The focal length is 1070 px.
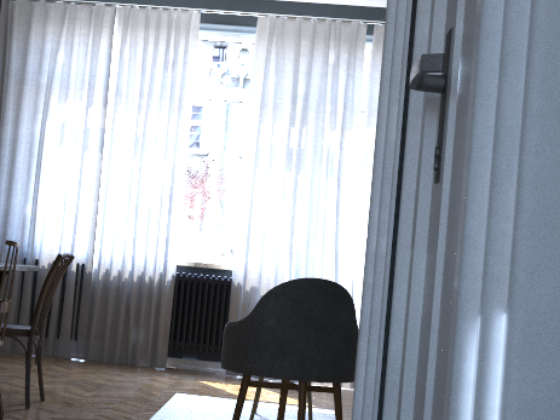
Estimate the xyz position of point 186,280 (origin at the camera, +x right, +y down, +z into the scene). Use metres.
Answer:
(-0.72, 0.54, 8.25)

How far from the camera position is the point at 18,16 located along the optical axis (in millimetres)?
8317

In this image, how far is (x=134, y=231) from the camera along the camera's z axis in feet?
26.8

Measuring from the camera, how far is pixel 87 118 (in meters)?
8.25

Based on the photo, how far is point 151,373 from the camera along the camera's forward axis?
25.4ft

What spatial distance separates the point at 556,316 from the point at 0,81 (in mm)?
8063

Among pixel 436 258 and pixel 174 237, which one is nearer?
pixel 436 258

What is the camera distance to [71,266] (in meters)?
8.18

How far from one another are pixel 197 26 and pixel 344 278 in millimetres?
2249

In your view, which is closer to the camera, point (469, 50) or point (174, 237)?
point (469, 50)

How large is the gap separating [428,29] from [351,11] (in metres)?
6.98

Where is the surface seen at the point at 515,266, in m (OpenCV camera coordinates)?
(0.14, 0.03, 0.67)

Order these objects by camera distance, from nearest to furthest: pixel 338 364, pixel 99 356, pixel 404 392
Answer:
pixel 404 392
pixel 338 364
pixel 99 356

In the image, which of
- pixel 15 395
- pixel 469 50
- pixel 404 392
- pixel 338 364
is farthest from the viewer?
pixel 15 395

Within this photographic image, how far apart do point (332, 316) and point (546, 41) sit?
13.5 feet

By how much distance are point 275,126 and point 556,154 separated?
7562mm

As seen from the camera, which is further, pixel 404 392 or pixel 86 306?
pixel 86 306

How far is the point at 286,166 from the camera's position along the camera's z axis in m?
8.19

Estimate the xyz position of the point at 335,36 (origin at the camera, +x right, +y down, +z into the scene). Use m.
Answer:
(0.42, -1.32, 8.26)

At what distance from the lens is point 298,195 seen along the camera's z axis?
321 inches

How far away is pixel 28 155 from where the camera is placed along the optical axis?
8.25 metres

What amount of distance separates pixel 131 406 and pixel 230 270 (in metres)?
2.54

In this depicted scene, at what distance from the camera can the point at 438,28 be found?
1.57m
